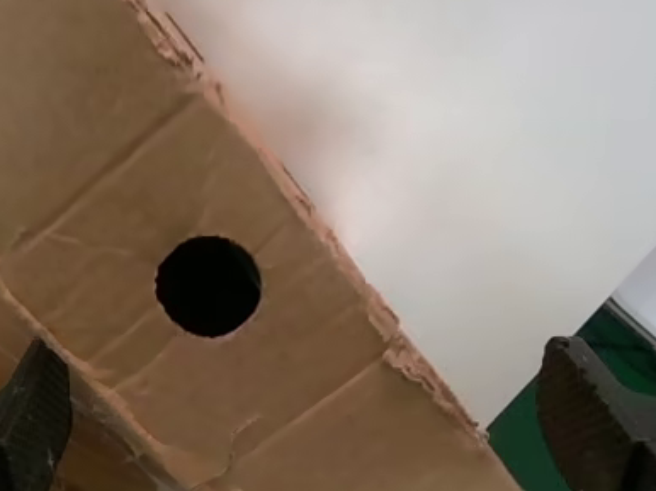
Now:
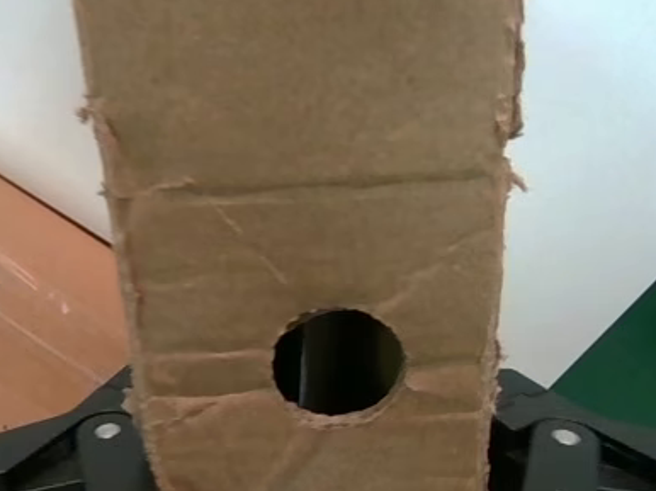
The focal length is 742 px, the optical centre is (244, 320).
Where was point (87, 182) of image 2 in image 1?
hidden
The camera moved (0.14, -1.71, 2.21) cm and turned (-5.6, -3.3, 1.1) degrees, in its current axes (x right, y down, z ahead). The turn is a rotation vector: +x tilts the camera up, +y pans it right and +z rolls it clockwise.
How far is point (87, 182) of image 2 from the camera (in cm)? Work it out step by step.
Match in image 1: hidden, so can't triangulate
Estimated depth ≈ 30.8 cm
